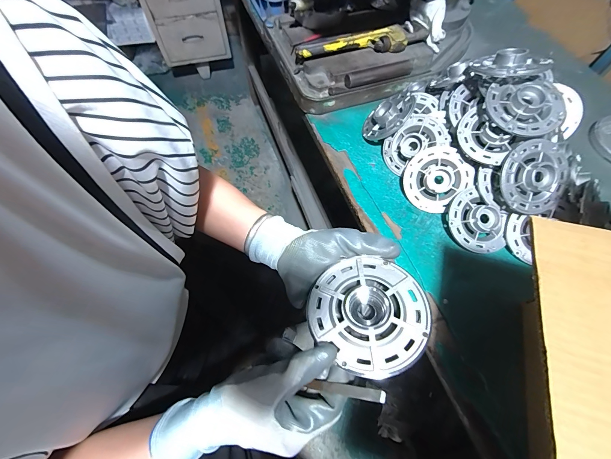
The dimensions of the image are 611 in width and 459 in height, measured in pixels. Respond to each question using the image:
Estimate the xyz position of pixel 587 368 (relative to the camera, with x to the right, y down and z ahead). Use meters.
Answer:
(0.192, 0.094, 0.191)

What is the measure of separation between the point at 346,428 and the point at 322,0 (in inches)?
49.75

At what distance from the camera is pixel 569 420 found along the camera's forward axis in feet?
0.580

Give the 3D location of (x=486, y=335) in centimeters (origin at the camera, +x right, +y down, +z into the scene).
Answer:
(25.9, 15.0, 40.1)

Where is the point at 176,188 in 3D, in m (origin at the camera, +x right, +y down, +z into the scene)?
(-0.120, -0.038, 0.263)

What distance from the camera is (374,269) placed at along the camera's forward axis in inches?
11.22

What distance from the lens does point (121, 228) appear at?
23.5 cm

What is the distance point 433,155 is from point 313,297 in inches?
13.87

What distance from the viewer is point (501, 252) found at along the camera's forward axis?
1.526 ft

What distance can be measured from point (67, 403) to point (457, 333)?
1.445 feet

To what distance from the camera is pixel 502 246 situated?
459 millimetres

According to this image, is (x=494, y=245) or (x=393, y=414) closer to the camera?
(x=494, y=245)

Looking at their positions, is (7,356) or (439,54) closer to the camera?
(7,356)

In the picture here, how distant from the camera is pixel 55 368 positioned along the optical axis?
207mm

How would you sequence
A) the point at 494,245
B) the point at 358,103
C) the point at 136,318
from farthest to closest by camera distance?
the point at 358,103, the point at 494,245, the point at 136,318

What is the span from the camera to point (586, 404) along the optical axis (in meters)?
0.181

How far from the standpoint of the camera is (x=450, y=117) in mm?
494

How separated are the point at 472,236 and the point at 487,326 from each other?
14.0 centimetres

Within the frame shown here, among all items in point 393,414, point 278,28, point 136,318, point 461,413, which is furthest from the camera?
point 393,414

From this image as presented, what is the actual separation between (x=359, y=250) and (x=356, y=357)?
0.336 feet

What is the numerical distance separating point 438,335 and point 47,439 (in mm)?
426

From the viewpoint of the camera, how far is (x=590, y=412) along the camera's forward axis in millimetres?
179
